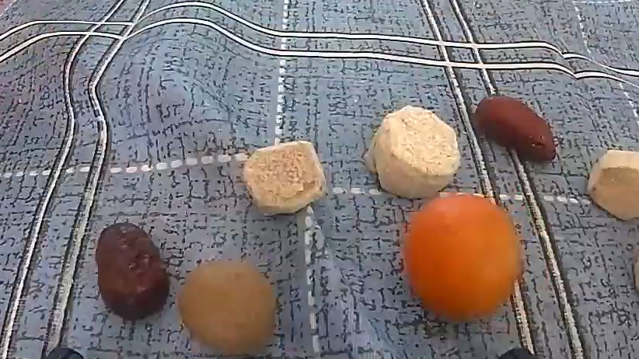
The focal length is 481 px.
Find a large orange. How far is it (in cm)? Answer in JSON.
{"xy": [461, 255], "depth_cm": 10.7}
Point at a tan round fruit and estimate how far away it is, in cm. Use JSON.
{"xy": [226, 308], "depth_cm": 10.6}
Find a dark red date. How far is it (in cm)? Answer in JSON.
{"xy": [132, 270], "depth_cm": 11.7}
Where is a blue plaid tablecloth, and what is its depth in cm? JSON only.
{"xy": [296, 15], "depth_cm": 20.5}
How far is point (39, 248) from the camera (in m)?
0.132
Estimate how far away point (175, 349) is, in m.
0.115
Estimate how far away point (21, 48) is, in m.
0.195
